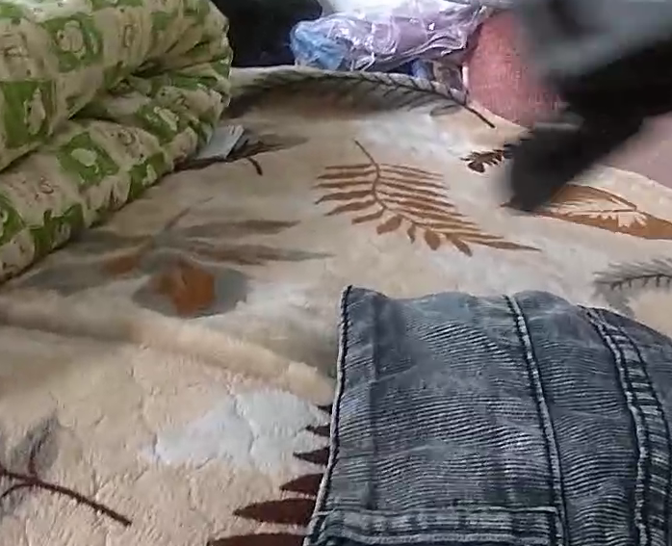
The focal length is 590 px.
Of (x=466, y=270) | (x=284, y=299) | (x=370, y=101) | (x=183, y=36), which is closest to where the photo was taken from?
(x=284, y=299)

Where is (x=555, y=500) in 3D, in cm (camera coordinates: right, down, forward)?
(5.9, 5.8, 14.0)

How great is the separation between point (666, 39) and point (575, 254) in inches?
12.53

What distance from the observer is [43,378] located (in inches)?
8.34

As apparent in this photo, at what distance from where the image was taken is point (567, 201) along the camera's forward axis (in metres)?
0.478

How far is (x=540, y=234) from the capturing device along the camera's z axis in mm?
403

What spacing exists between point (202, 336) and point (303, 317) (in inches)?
2.20

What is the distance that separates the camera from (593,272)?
362 millimetres

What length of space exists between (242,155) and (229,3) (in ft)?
1.035

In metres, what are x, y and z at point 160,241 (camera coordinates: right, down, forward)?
(-0.101, -0.021, 0.334)

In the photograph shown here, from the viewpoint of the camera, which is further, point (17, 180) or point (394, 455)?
point (17, 180)

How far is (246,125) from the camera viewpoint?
1.722 feet

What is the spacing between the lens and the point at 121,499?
165 millimetres

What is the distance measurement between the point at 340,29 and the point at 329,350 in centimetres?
52.1

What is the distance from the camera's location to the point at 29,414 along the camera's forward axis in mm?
193

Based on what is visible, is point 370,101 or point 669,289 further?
point 370,101

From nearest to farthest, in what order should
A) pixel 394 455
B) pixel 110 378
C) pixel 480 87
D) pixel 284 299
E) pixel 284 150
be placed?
pixel 394 455 < pixel 110 378 < pixel 284 299 < pixel 284 150 < pixel 480 87

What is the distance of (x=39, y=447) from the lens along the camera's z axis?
0.589 ft

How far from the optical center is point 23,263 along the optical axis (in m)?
0.288

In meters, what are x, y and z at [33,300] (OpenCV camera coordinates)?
(-0.147, 0.007, 0.263)

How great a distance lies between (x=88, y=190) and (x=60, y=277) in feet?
0.228

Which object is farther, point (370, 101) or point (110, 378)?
point (370, 101)

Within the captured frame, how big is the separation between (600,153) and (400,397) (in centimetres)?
9.9
